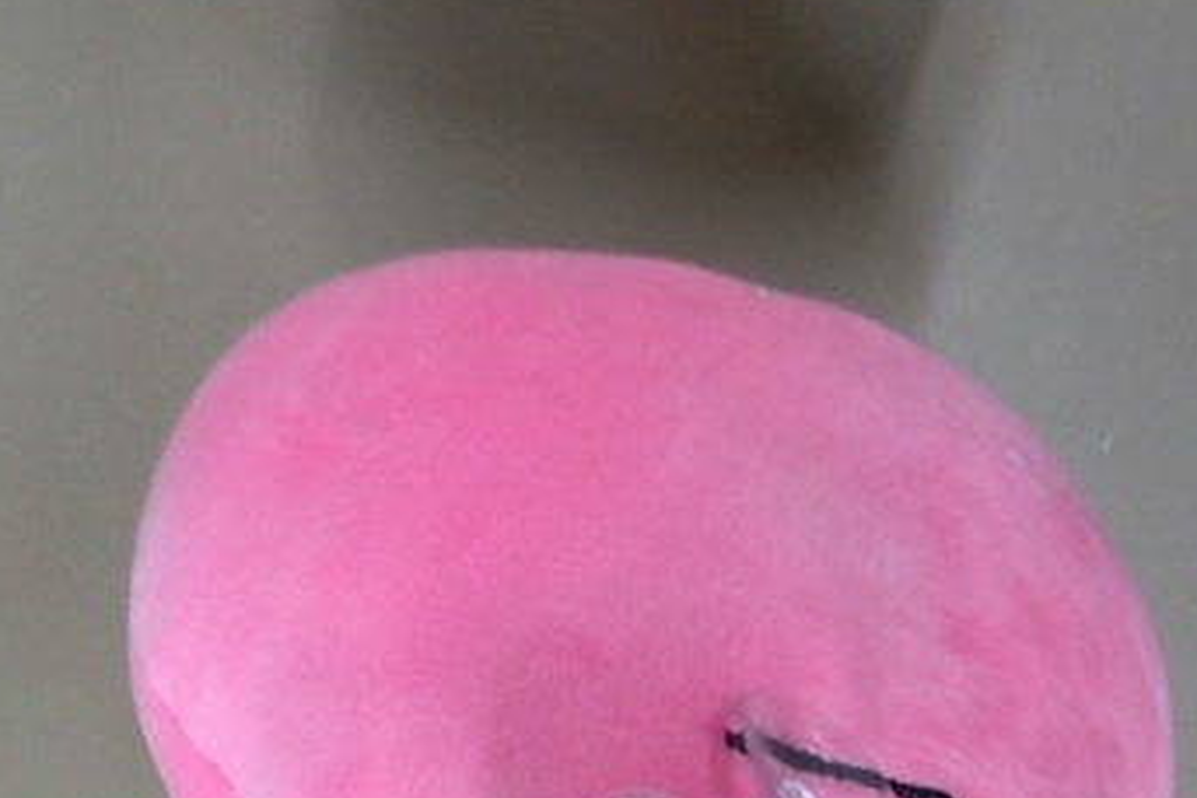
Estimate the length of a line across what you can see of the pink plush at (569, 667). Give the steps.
Actual size: about 15.1 cm
Edge pixels: (133, 610), (1167, 747)
Size in pixels = sqrt((1167 - 133)^2 + (747 - 610)^2) = 1043 px
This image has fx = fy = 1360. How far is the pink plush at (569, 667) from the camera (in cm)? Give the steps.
Distance = focal length * actual size / size in pixels = 1360 * 15.1 / 1043 = 19.7 cm
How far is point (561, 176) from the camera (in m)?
0.45
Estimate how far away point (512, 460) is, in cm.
19.7
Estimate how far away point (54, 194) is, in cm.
46.1
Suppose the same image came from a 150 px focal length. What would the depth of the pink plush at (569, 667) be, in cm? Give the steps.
Distance = focal length * actual size / size in pixels = 150 * 15.1 / 1043 = 2.2 cm
